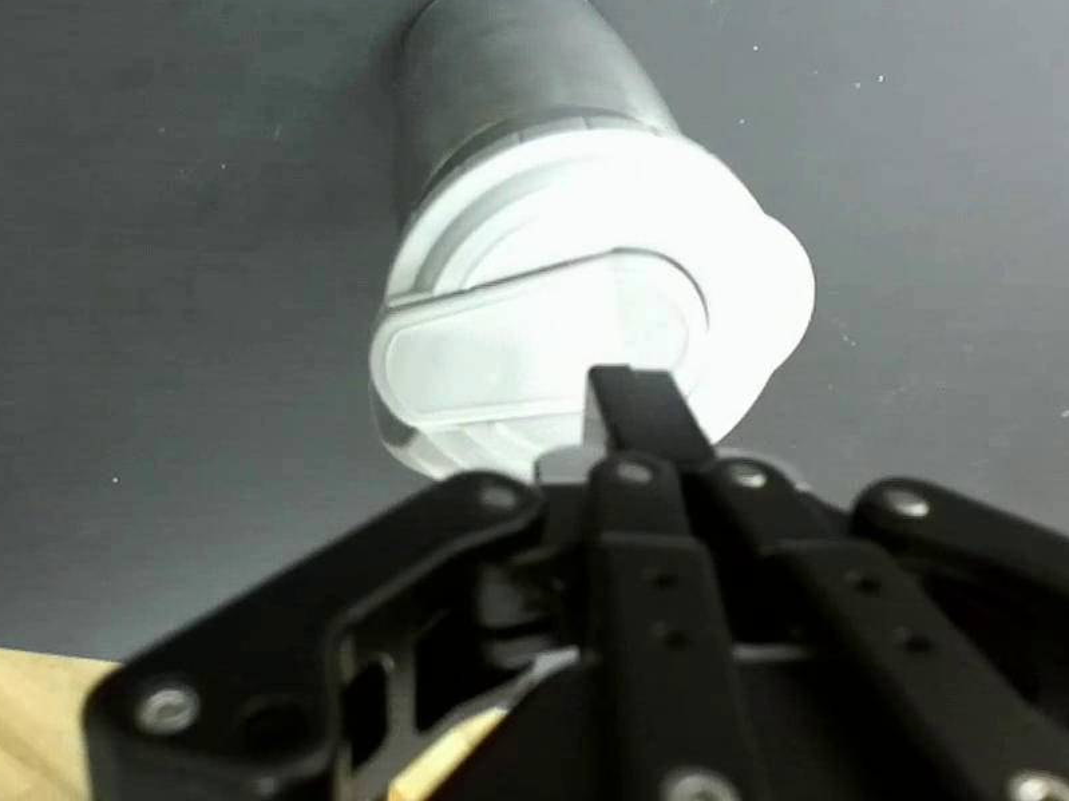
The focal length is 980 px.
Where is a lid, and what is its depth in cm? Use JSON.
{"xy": [593, 250], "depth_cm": 18.8}
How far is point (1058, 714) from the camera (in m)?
0.104
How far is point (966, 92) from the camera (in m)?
0.436
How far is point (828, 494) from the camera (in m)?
0.537
